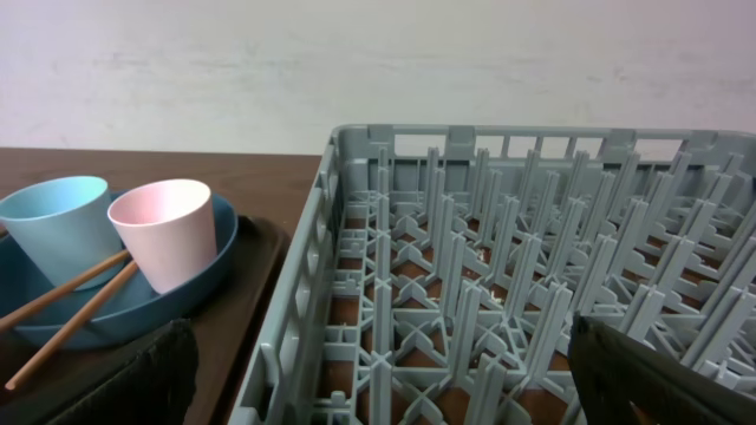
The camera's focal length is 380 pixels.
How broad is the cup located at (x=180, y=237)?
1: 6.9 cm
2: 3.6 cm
1

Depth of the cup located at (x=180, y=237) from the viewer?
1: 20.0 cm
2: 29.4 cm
2

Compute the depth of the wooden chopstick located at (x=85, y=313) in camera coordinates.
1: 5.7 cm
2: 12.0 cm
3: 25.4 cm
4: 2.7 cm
3

